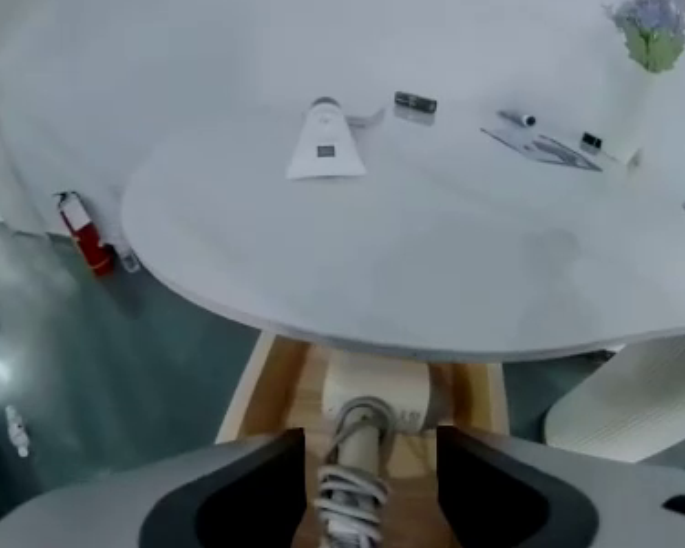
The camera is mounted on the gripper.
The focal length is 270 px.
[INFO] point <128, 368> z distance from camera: 887 millimeters.
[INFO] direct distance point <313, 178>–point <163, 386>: 1014 millimeters.
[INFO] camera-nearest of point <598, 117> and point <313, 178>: Point <313, 178>.
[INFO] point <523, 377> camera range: 860 millimeters.
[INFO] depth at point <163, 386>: 848 millimeters.
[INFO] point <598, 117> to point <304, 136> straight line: 657 millimeters.
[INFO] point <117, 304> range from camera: 1119 millimeters.
